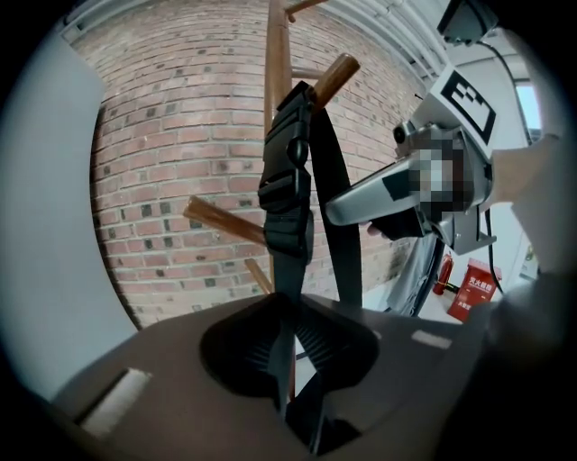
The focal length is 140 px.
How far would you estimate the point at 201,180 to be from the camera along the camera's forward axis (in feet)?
1.25

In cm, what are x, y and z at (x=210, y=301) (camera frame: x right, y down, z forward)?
(-32.1, 29.5, 47.7)

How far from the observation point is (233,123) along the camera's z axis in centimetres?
36.7

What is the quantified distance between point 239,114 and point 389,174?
0.51 m

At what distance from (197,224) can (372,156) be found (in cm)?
84.2

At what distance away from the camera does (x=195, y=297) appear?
1.482 ft

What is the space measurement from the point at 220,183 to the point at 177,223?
202 mm

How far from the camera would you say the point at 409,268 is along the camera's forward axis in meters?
0.63

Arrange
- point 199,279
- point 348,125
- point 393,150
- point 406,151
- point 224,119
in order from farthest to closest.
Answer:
point 393,150, point 348,125, point 199,279, point 224,119, point 406,151

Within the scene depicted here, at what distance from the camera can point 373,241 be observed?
0.71 meters

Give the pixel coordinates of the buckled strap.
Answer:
(287, 194)

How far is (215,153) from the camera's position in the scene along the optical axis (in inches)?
14.71

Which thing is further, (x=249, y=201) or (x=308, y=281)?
(x=308, y=281)

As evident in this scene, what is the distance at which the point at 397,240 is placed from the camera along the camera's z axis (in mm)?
811

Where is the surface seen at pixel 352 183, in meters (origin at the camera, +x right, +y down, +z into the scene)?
(0.298, -0.217, 0.575)

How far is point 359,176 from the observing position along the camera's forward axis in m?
0.58

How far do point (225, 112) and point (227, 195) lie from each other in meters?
0.29

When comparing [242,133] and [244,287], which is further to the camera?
[244,287]
